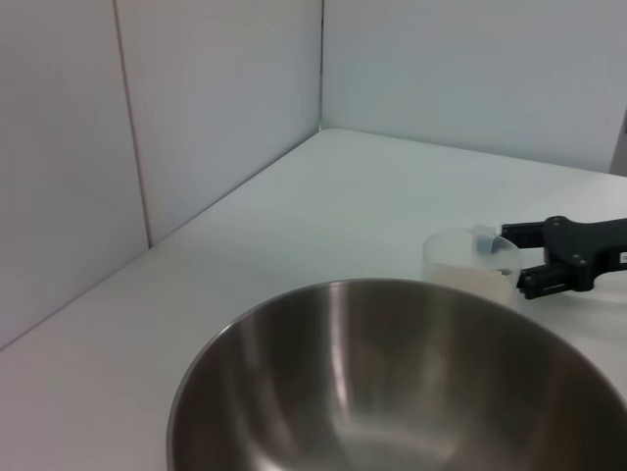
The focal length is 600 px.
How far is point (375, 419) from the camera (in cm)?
39.1
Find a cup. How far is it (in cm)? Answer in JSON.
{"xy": [468, 261], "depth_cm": 48.3}
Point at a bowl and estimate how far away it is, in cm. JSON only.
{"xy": [411, 393], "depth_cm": 39.3}
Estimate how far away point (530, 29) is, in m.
0.718
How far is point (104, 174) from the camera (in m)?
0.513
